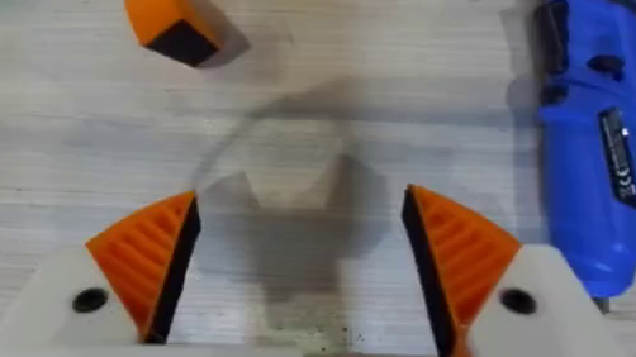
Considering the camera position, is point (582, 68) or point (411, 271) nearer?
point (582, 68)

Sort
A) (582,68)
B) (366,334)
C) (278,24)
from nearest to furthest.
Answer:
1. (582,68)
2. (278,24)
3. (366,334)

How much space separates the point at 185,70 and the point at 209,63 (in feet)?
0.047

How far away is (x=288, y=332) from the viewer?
0.282 meters

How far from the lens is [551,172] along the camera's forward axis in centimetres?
25.1

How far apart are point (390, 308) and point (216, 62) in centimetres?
17.8

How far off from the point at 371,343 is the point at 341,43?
0.179 m

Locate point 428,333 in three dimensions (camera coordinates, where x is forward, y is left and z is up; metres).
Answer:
(0.285, -0.067, -0.094)

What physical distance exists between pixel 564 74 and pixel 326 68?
0.396 ft

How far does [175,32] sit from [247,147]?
0.316 ft

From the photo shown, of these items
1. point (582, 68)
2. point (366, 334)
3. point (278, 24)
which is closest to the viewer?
point (582, 68)

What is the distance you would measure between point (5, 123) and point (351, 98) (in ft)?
0.661

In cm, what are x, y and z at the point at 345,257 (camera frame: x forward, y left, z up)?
(27.7, -1.6, -4.7)

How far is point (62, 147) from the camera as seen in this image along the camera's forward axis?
263 mm

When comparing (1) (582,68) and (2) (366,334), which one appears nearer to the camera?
(1) (582,68)

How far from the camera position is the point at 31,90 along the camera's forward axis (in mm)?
258

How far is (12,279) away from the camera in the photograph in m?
0.272

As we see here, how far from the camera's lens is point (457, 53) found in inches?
10.43

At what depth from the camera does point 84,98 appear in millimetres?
260

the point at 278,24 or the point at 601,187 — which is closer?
the point at 601,187

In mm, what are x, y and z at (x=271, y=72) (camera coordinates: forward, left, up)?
(262, 26, 60)

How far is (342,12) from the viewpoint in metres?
0.260

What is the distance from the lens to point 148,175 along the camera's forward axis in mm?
267
